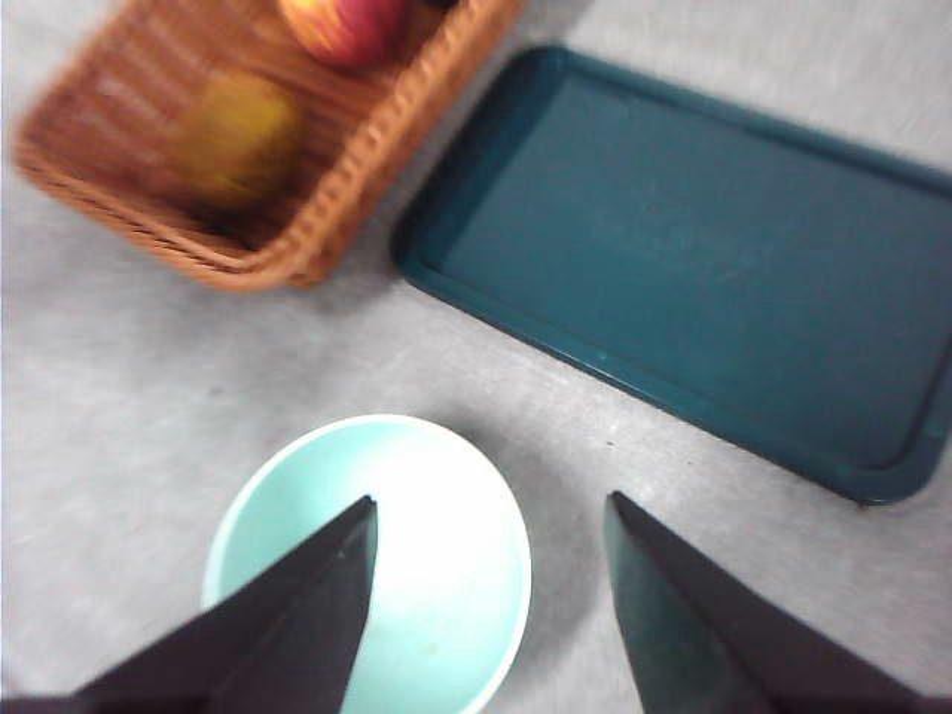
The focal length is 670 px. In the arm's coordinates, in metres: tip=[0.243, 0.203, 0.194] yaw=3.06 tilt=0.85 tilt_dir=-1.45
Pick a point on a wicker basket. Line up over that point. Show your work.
Wicker basket: pixel (142, 180)
Spot straight below the gripper: (580, 610)
Offset right in the picture ≈ -0.235 m
Offset up in the picture ≈ 0.231 m
Picture right, in the arm's axes = (cos(yaw), sin(yaw)) = (cos(3.06), sin(3.06)) = (-0.997, 0.082)
Picture up, in the arm's axes = (-sin(yaw), cos(yaw)) = (-0.082, -0.997)
Move = offset right × picture right + offset up × picture up = -0.235 × (-0.997, 0.082) + 0.231 × (-0.082, -0.997) = (0.215, -0.250) m
Goal = tip + move = (0.243, 0.203) + (0.215, -0.250) = (0.458, -0.047) m
Distance to move = √(0.215² + (-0.250)²) = 0.330 m
Lined up to begin with (within 0.02 m)? 0.330 ≥ 0.02, so no
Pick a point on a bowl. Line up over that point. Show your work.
Bowl: pixel (442, 573)
Spot straight below the gripper: (580, 610)
Offset right in the picture ≈ -0.058 m
Offset up in the picture ≈ 0.015 m
Picture right, in the arm's axes = (cos(yaw), sin(yaw)) = (cos(3.06), sin(3.06)) = (-0.997, 0.082)
Picture up, in the arm's axes = (-sin(yaw), cos(yaw)) = (-0.082, -0.997)
Move = offset right × picture right + offset up × picture up = -0.058 × (-0.997, 0.082) + 0.015 × (-0.082, -0.997) = (0.057, -0.020) m
Goal = tip + move = (0.243, 0.203) + (0.057, -0.020) = (0.300, 0.183) m
Distance to move = √(0.057² + (-0.020)²) = 0.060 m
Lined up to begin with (within 0.02 m)? 0.060 ≥ 0.02, so no
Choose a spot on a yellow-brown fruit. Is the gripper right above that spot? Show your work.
Yellow-brown fruit: pixel (240, 136)
Spot straight below the gripper: (580, 610)
Offset right in the picture ≈ -0.150 m
Offset up in the picture ≈ 0.216 m
Picture right, in the arm's axes = (cos(yaw), sin(yaw)) = (cos(3.06), sin(3.06)) = (-0.997, 0.082)
Picture up, in the arm's axes = (-sin(yaw), cos(yaw)) = (-0.082, -0.997)
Move = offset right × picture right + offset up × picture up = -0.150 × (-0.997, 0.082) + 0.216 × (-0.082, -0.997) = (0.132, -0.228) m
Goal = tip + move = (0.243, 0.203) + (0.132, -0.228) = (0.375, -0.025) m
Distance to move = √(0.132² + (-0.228)²) = 0.263 m
Lined up (within 0.02 m)? 0.263 ≥ 0.02, so no
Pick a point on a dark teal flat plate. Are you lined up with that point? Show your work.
Dark teal flat plate: pixel (684, 252)
Spot straight below the gripper: (580, 610)
Offset right in the picture ≈ 0.060 m
Offset up in the picture ≈ 0.161 m
Picture right, in the arm's axes = (cos(yaw), sin(yaw)) = (cos(3.06), sin(3.06)) = (-0.997, 0.082)
Picture up, in the arm's axes = (-sin(yaw), cos(yaw)) = (-0.082, -0.997)
Move = offset right × picture right + offset up × picture up = 0.060 × (-0.997, 0.082) + 0.161 × (-0.082, -0.997) = (-0.073, -0.156) m
Goal = tip + move = (0.243, 0.203) + (-0.073, -0.156) = (0.170, 0.047) m
Distance to move = √((-0.073)² + (-0.156)²) = 0.172 m
Lined up (within 0.02 m)? 0.172 ≥ 0.02, so no
